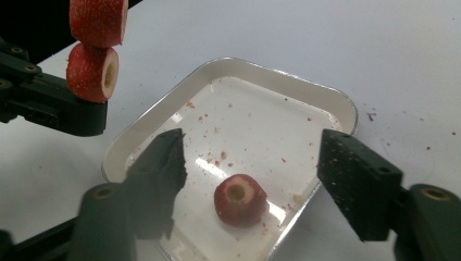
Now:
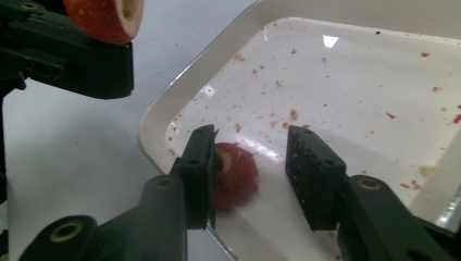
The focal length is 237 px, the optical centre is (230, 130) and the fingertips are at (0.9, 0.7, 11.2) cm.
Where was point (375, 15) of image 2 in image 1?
[284, 87]
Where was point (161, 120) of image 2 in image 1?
[122, 152]
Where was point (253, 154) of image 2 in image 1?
[192, 184]
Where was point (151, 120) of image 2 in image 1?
[114, 152]
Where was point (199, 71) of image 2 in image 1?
[158, 112]
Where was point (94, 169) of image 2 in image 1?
[56, 191]
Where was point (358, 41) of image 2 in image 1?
[273, 104]
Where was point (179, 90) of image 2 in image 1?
[141, 128]
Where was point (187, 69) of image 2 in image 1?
[149, 110]
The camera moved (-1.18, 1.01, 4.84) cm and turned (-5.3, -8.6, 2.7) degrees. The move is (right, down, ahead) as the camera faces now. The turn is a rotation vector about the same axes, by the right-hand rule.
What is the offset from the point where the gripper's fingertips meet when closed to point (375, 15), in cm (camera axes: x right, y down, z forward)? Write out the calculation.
Match in image 1: (284, 87)
Lens distortion: small
Without the rotation = (284, 87) rotated by (5.3, 8.6, -2.7) degrees = (322, 58)
Disparity in x = 322 - 375 = -53 px
Pixels from centre = 322 - 230 = 92 px
Depth = (focal length × move right - pixels from centre × move ahead) / disparity = (237 × (-1.18) - 92 × 4.84) / (-53) = (-279.66 - 445.28) / (-53) = -724.94 / (-53) = 13.7 cm
Right of the camera = (x - centre x) × depth / focal length = (375 - 230) × 13.7 / 237 = 8.4 cm
Down from the camera = (y - centre y) × depth / focal length = (15 - 130) × 13.7 / 237 = -6.6 cm
Offset = (right, down, depth) - fingertips = (8.4, -6.6, 13.7) - (0.9, 0.7, 11.2) = (7.5, -7.3, 2.5) cm
If I closed now, would that point be between the fingertips? no
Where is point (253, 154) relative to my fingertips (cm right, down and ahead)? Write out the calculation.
Match in image 1: (192, 184)
Lens distortion: small
Without the rotation = (192, 184) rotated by (5.3, 8.6, -2.7) degrees = (230, 162)
Disparity in x = 230 - 253 = -23 px
Pixels from centre = 230 - 230 = 0 px
Depth = (focal length × move right - pixels from centre × move ahead) / disparity = (237 × (-1.18) - 0 × 4.84) / (-23) = (-279.66 - 0) / (-23) = -279.66 / (-23) = 12.2 cm
Right of the camera = (x - centre x) × depth / focal length = (253 - 230) × 12.2 / 237 = 1.2 cm
Down from the camera = (y - centre y) × depth / focal length = (154 - 130) × 12.2 / 237 = 1.2 cm
Offset = (right, down, depth) - fingertips = (1.2, 1.2, 12.2) - (0.9, 0.7, 11.2) = (0.3, 0.5, 1.0) cm
If I closed now, would that point be between the fingertips? maybe
